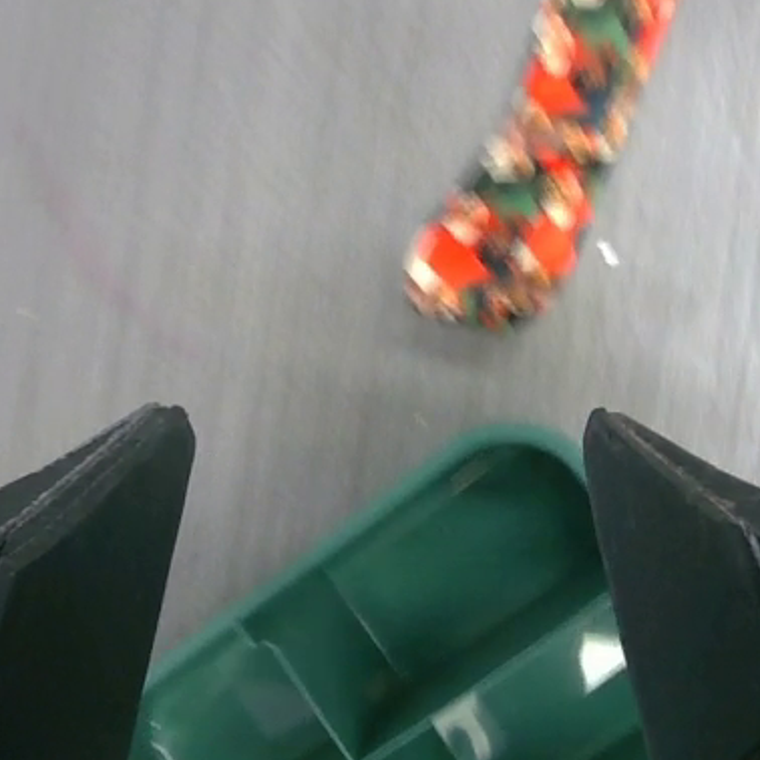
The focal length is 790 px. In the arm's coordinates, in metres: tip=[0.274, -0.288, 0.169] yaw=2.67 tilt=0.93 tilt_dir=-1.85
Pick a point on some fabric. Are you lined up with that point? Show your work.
Fabric: pixel (489, 262)
Where the gripper would land if lowered vertically: (492, 392)
Error right in the picture: about 0.005 m
Error up in the picture: about 0.045 m
Picture right, in the arm's axes = (cos(yaw), sin(yaw)) = (cos(2.67), sin(2.67)) = (-0.891, 0.454)
Picture up, in the arm's axes = (-sin(yaw), cos(yaw)) = (-0.454, -0.891)
Move = error right * picture right + error up * picture up = 0.005 * (-0.891, 0.454) + 0.045 * (-0.454, -0.891) = (-0.025, -0.038) m
Target = tip + move = (0.274, -0.288) + (-0.025, -0.038) = (0.249, -0.326) m
Length of the move = sqrt((-0.025)^2 + (-0.038)^2) = 0.045 m
Lined up (within 0.02 m)? 0.045 >= 0.02, so no
